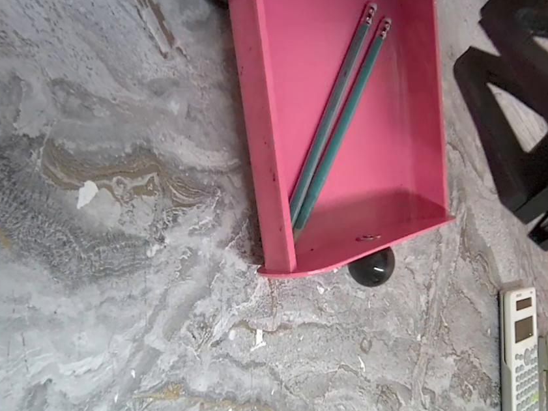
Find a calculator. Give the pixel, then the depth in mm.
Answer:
(521,374), 468 mm

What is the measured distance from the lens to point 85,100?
7.74 inches

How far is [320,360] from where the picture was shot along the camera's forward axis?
277mm

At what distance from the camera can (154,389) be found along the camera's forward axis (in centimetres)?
19.9

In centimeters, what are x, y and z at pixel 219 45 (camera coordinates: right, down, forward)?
(-3.0, -7.8, 24.8)

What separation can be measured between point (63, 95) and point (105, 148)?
0.025 m

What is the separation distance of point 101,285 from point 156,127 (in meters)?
0.076

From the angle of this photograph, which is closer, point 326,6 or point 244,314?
point 244,314

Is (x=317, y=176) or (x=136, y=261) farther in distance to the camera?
(x=317, y=176)

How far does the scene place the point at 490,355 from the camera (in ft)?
1.483

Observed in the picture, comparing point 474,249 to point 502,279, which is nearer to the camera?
point 474,249

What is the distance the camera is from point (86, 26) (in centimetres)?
20.1

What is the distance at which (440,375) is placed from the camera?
0.379 m

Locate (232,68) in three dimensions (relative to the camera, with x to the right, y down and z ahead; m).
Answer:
(-0.023, -0.069, 0.254)

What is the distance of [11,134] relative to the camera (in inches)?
6.90

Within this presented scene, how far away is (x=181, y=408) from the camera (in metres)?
0.207

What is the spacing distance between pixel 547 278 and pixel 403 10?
0.449 m

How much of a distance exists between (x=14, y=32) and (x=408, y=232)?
237mm
